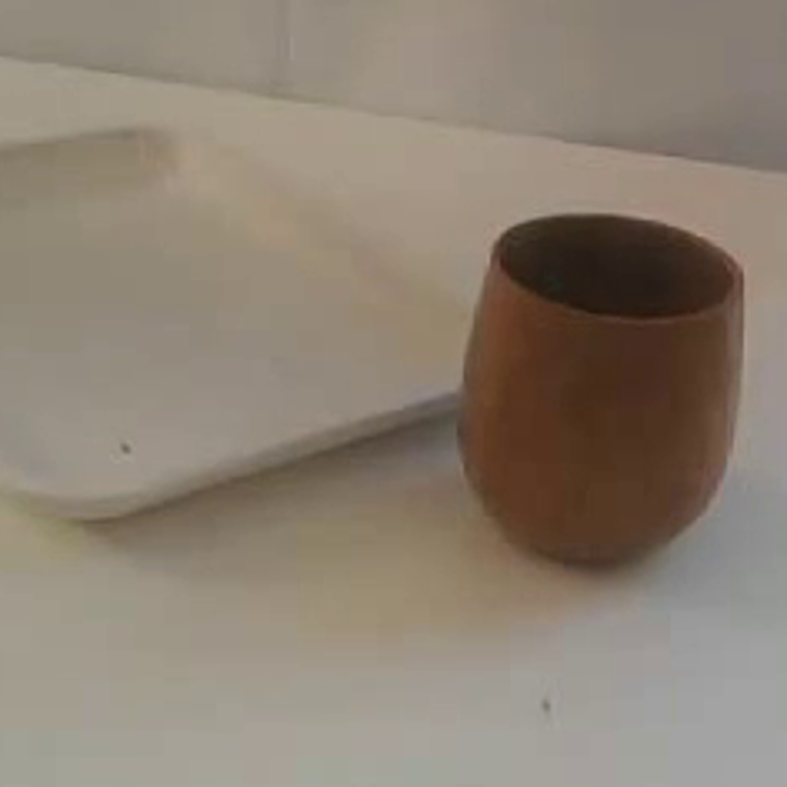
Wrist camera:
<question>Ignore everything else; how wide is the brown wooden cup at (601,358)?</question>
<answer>7.1 centimetres</answer>
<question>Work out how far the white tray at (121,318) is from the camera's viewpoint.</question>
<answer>53.9 centimetres</answer>
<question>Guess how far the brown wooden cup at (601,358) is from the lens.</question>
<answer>39.7 centimetres</answer>
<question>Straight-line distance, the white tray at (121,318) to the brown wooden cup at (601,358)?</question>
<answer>20.9 centimetres</answer>
